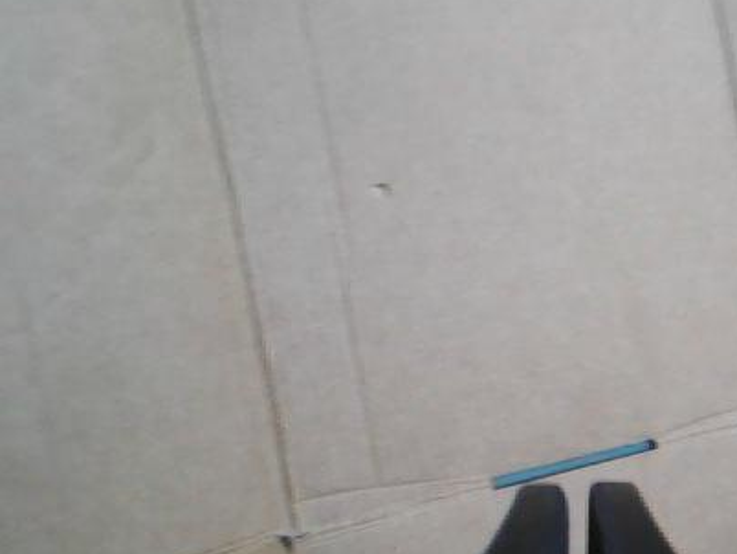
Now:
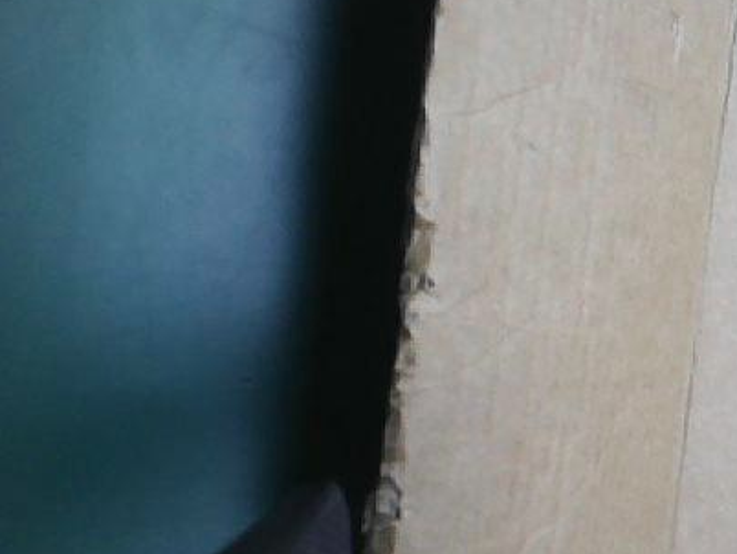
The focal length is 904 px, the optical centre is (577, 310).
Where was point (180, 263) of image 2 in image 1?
out of view
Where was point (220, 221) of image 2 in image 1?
out of view
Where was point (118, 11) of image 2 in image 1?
out of view
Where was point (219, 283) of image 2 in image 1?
out of view
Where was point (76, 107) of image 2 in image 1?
out of view
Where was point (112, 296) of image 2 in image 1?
out of view
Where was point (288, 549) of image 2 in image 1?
on the gripper
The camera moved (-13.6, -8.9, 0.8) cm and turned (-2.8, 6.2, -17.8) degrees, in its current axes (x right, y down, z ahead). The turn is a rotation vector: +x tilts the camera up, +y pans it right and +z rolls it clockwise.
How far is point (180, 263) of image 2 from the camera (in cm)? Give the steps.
Same point in image 1: out of view, so can't triangulate
Depth ≈ 16.4 cm
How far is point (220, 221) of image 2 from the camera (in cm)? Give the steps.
Same point in image 1: out of view, so can't triangulate
Depth ≈ 16.7 cm
